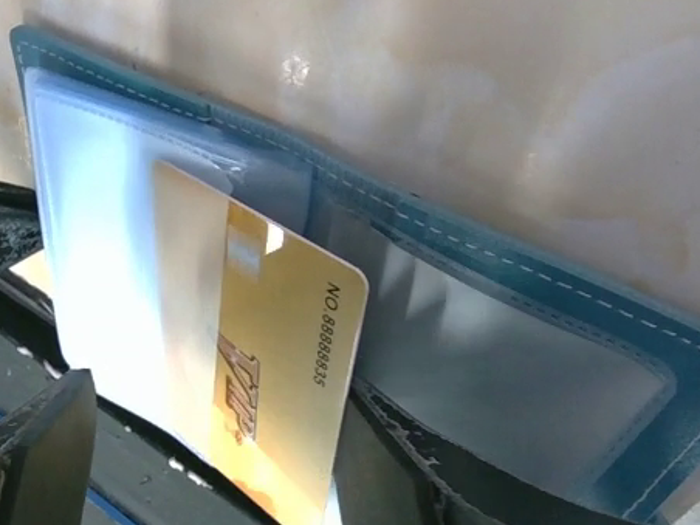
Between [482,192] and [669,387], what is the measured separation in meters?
0.043

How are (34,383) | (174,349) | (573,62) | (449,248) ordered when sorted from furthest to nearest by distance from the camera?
(34,383) > (174,349) > (449,248) > (573,62)

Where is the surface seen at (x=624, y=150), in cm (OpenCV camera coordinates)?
(3.7, -1.5, 10.1)

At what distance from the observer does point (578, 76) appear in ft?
0.325

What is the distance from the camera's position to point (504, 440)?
0.453 ft

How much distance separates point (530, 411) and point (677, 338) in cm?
3.1

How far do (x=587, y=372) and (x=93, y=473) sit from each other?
0.209 metres

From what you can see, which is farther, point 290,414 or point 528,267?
point 290,414

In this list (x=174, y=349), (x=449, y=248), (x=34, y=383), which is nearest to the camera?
(x=449, y=248)

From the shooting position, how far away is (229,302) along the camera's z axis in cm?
13.7

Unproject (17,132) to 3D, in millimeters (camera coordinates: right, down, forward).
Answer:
(-91, -36, 172)

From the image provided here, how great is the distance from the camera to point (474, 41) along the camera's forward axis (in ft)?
0.339

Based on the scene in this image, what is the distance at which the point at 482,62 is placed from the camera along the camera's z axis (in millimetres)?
104

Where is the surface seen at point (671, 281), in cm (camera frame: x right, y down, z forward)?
(4.6, 0.3, 10.7)

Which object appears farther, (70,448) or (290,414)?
(290,414)

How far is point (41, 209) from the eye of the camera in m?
0.158

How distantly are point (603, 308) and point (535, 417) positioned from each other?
0.028m

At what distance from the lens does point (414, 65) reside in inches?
4.31

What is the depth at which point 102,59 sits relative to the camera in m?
0.141

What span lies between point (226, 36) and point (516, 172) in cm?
5.7

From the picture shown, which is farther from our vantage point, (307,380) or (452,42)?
(307,380)

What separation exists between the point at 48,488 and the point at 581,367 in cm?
9.1

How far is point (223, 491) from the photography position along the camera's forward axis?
21.1cm
